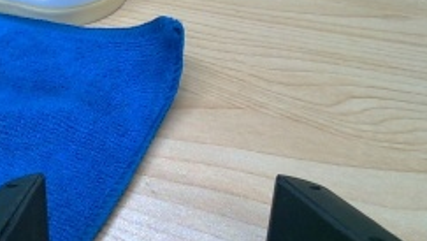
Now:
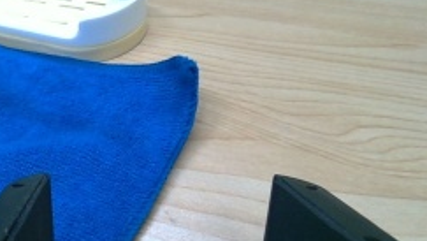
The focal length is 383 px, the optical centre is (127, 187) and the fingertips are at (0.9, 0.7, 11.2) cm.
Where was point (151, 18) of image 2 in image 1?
out of view
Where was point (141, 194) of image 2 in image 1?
[120, 164]
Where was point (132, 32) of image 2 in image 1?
out of view
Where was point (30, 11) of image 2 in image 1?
out of view
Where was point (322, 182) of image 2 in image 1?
[313, 153]
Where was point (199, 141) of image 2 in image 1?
[183, 110]
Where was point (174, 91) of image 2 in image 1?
[156, 55]
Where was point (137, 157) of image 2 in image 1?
[116, 125]
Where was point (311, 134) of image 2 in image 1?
[302, 104]
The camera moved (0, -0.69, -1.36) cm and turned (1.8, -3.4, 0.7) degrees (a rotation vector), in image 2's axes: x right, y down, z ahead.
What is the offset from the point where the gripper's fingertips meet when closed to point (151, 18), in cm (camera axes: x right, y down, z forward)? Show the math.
Match in image 1: out of view, so can't triangulate
Estimated depth ≈ 24.7 cm
Right of the camera = (x - centre x) * depth / focal length = (151 - 127) * 24.7 / 383 = 1.5 cm
Down from the camera = (y - centre y) * depth / focal length = (18 - 187) * 24.7 / 383 = -10.9 cm
Offset = (right, down, depth) - fingertips = (1.5, -10.9, 24.7) - (0.9, 0.7, 11.2) = (0.6, -11.6, 13.5) cm
Is that point where the fingertips would close? no
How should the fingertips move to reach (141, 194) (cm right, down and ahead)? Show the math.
Match in image 1: (120, 164)
Lens distortion: small
Corrected for the turn = (120, 164) rotated by (-1.8, 3.4, -0.7) degrees = (143, 176)
Parallax in y = 176 - 194 = -18 px
Pixels from centre = 176 - 187 = -11 px
Depth = (focal length * move down - pixels from centre * move ahead) / parallax = (383 * (-0.69) - (-11) * (-1.36)) / (-18) = (-264.27 - 14.96) / (-18) = -279.23 / (-18) = 15.5 cm
Right of the camera = (x - centre x) * depth / focal length = (141 - 127) * 15.5 / 383 = 0.6 cm
Down from the camera = (y - centre y) * depth / focal length = (194 - 187) * 15.5 / 383 = 0.3 cm
Offset = (right, down, depth) - fingertips = (0.6, 0.3, 15.5) - (0.9, 0.7, 11.2) = (-0.3, -0.4, 4.3) cm
Is that point where the fingertips would close? no
